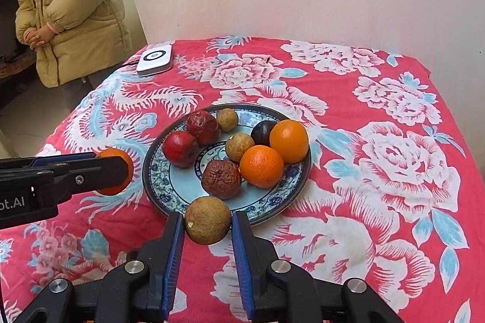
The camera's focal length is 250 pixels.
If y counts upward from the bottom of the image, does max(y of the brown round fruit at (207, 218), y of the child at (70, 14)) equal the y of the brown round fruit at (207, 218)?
no
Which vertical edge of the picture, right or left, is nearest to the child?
left
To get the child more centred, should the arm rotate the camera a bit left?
yes
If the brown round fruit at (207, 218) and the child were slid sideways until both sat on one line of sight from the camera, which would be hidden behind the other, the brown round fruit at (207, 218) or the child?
the child
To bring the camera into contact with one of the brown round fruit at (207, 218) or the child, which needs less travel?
the brown round fruit
